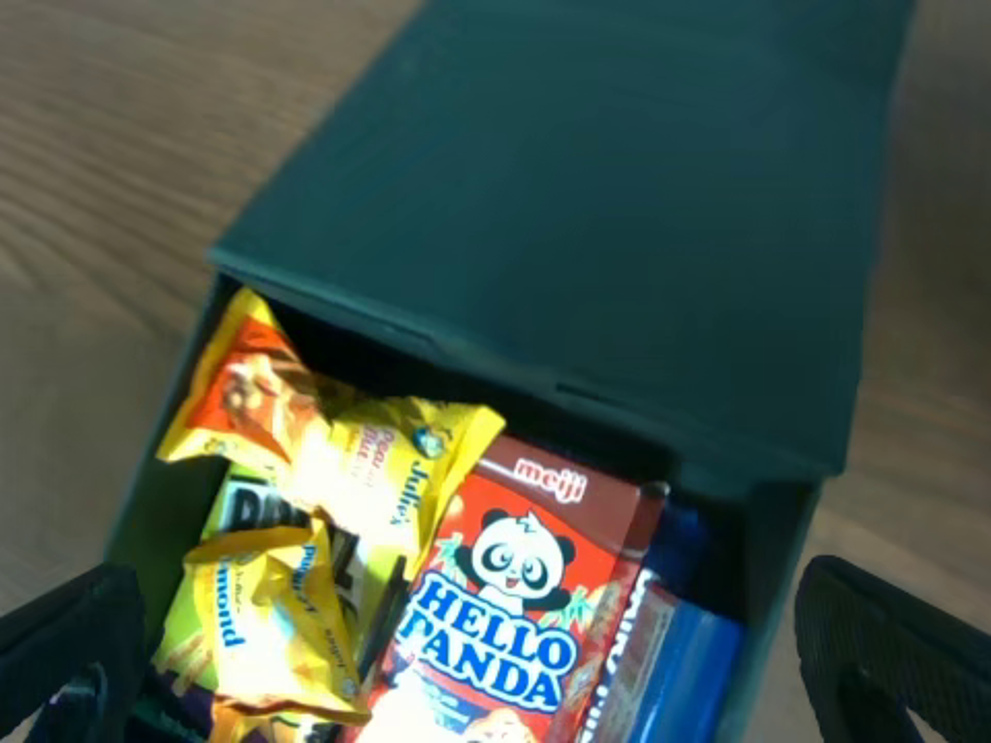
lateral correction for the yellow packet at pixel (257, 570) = 66 mm left
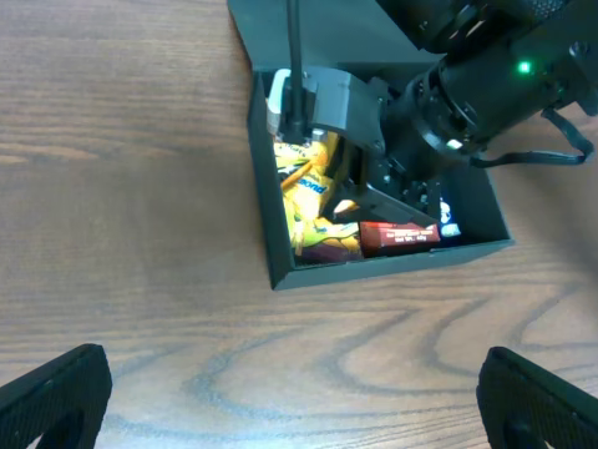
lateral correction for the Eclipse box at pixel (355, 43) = 65 mm right
